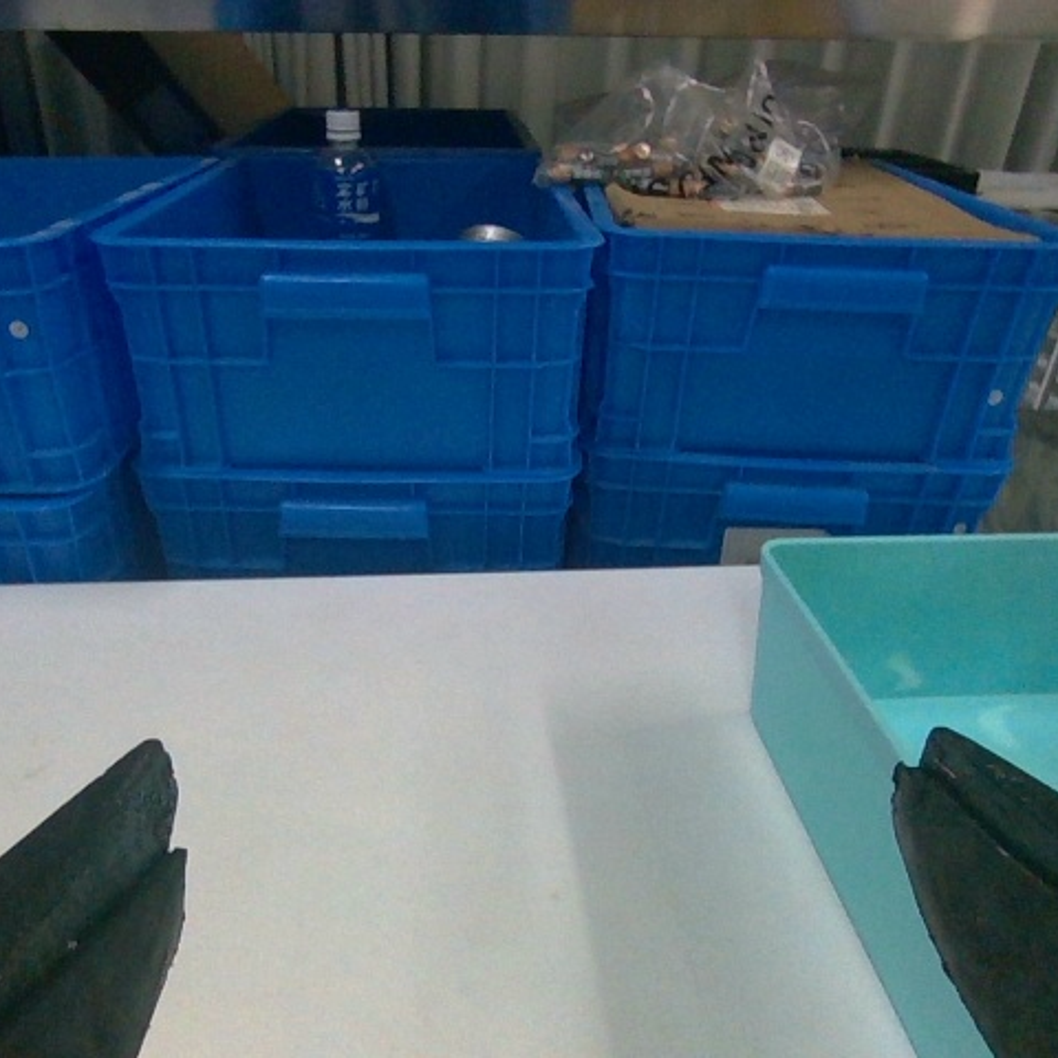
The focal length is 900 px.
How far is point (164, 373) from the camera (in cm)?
58.3
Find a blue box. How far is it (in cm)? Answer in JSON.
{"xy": [413, 351], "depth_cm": 57.5}
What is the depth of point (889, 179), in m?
0.837
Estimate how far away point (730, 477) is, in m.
0.658
